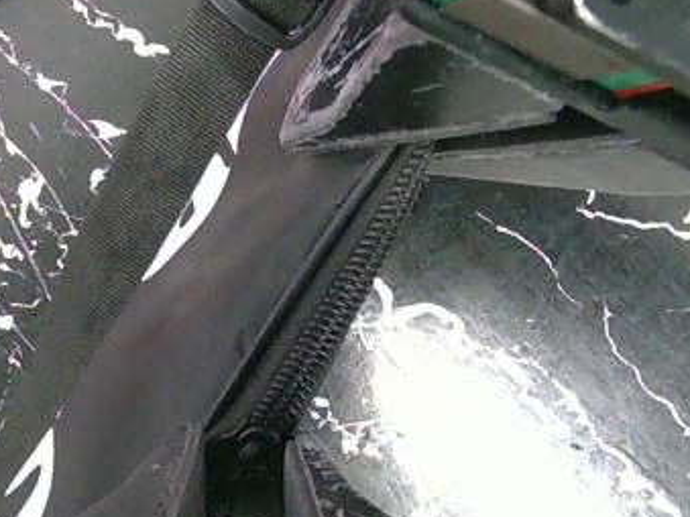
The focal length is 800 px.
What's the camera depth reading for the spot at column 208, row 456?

around 137 mm

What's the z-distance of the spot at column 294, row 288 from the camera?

around 141 mm

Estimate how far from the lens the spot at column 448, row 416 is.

around 314 mm

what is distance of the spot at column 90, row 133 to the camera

around 330 mm

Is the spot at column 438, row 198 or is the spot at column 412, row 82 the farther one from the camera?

the spot at column 438, row 198

